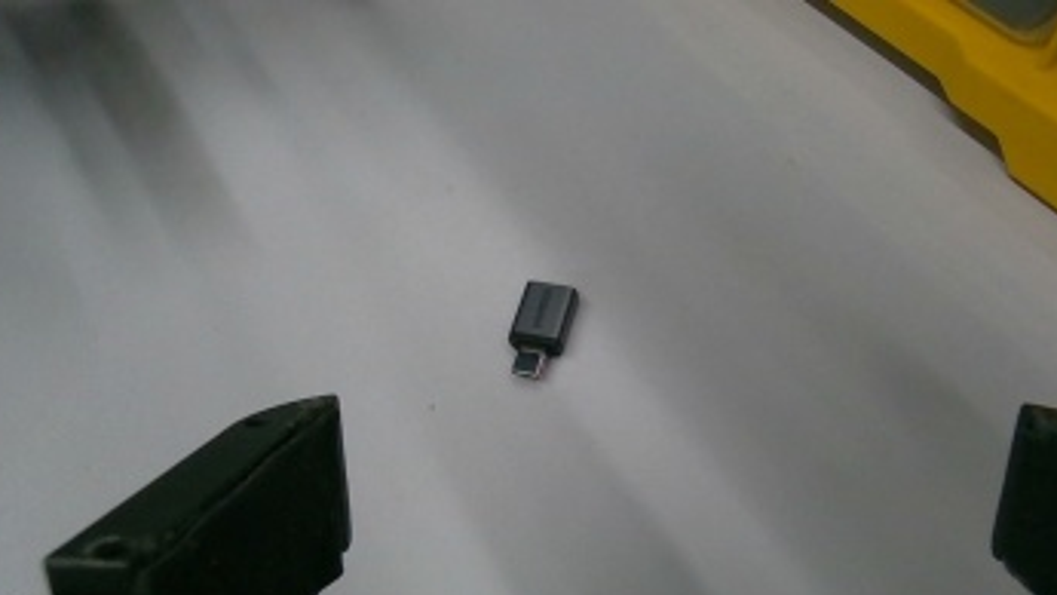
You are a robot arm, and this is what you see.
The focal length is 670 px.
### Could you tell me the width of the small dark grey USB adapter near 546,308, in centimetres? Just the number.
1.4

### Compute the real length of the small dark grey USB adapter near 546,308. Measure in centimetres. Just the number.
2.5

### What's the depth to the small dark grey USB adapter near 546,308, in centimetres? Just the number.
17.8

